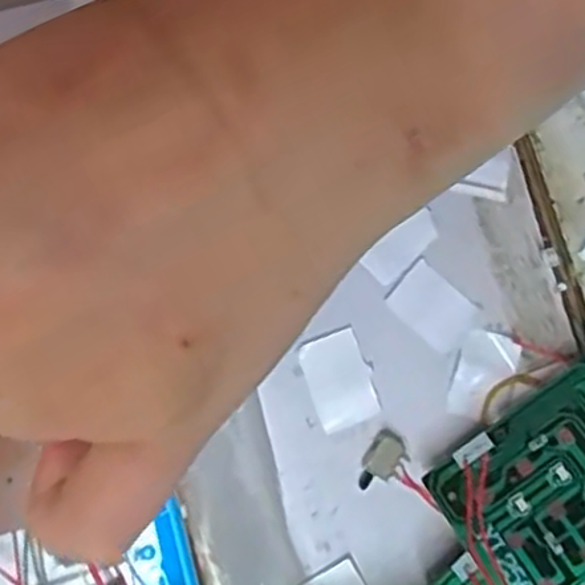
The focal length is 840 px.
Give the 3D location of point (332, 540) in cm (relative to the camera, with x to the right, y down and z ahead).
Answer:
(1.3, 7.7, 28.1)

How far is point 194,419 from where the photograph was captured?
165 mm

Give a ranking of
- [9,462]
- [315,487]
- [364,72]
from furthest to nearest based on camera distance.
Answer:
[315,487] > [9,462] > [364,72]

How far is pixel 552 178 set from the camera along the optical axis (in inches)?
11.05

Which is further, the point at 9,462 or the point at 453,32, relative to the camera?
the point at 9,462

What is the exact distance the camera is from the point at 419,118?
0.15 metres

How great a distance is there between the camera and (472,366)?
0.931 feet

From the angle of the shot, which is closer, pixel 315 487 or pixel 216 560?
pixel 216 560

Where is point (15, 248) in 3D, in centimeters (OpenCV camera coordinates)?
(-4.5, -0.8, 13.9)

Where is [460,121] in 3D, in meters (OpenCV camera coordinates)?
(0.031, -0.031, 0.149)

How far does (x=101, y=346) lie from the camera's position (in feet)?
0.49

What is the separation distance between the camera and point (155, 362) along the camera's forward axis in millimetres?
153

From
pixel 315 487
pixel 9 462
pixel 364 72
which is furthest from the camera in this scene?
pixel 315 487

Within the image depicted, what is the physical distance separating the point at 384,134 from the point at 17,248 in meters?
0.06

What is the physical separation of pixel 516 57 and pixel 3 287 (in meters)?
0.10

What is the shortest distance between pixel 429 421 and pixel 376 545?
0.139 feet

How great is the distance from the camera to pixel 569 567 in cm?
25.0

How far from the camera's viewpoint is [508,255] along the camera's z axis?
11.42 inches

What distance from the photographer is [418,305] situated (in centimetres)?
28.7

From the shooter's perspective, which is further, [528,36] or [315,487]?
[315,487]

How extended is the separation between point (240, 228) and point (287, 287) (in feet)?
0.05

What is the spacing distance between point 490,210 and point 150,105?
18.2 centimetres

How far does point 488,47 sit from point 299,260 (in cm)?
5.1
